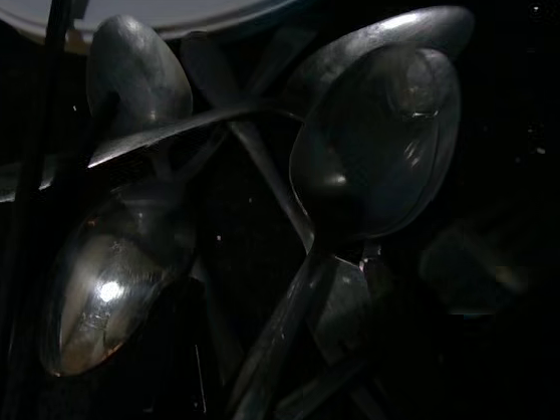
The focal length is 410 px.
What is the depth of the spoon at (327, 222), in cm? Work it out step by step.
Actual span ≈ 9.7 cm
Edges: (230, 398), (423, 50)
Apparent span = √((423 − 230)² + (398 − 50)²) = 398 px
Depth = focal length × actual span / apparent span = 410 × 9.7 / 398 = 10.0 cm
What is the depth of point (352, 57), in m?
0.123
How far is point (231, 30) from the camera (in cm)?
15.5
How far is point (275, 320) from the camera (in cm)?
9.9
